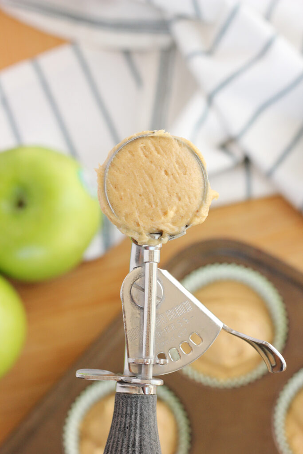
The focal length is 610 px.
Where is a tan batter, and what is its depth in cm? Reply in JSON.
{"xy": [154, 187], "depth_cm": 23.2}
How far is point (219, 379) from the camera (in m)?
0.37
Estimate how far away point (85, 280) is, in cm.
42.1
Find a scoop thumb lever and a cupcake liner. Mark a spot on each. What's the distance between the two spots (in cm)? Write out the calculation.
Scoop thumb lever: pixel (262, 351), depth ≈ 24.1 cm
Cupcake liner: pixel (265, 296), depth ≈ 38.6 cm
Gap in the image plane ≈ 2.9 cm
Depth gap = 38.6 - 24.1 = 14.5 cm
Total distance = √(gap in the image plane² + depth gap²) = √(2.9² + 14.5²) = 14.8 cm
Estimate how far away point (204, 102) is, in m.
0.44
